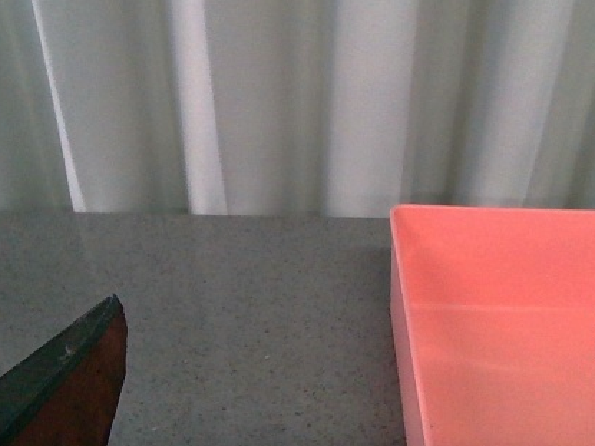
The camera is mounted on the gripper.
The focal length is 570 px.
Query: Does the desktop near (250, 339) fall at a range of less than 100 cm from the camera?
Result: Yes.
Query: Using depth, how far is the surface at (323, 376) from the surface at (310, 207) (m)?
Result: 0.282 m.
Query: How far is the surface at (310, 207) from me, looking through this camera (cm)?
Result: 71.2 cm.
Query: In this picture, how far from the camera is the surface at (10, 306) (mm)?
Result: 543 mm.
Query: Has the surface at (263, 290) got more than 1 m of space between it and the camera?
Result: No.
